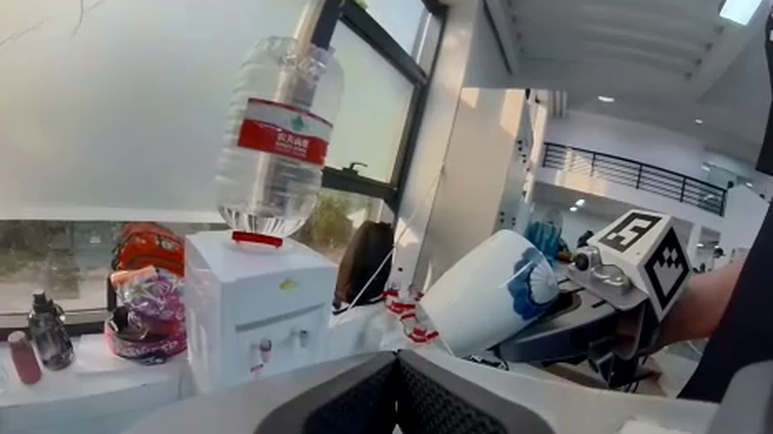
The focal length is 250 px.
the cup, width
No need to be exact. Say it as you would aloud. Seven centimetres.
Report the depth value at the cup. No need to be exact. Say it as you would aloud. Seventeen centimetres.
